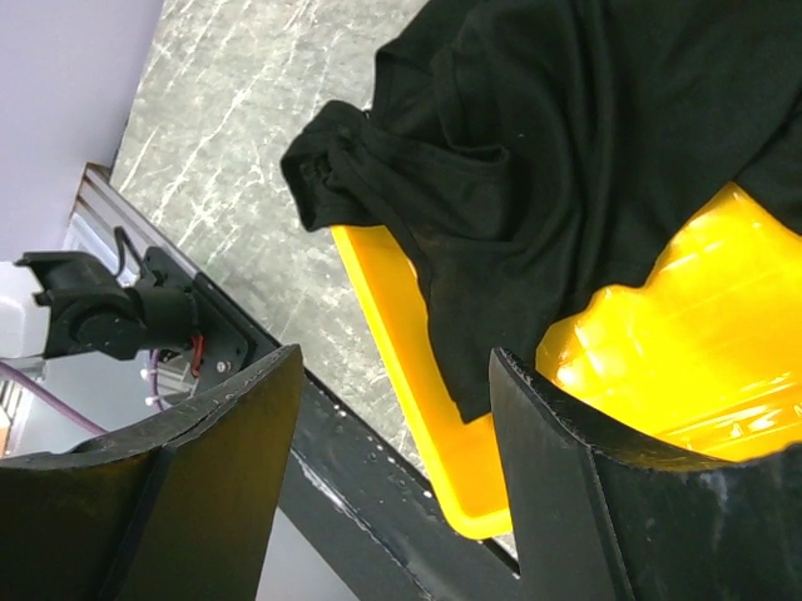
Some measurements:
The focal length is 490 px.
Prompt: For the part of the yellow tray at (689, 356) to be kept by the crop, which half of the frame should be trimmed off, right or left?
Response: left

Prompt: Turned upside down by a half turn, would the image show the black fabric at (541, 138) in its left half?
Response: yes

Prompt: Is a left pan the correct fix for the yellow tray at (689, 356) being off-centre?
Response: no

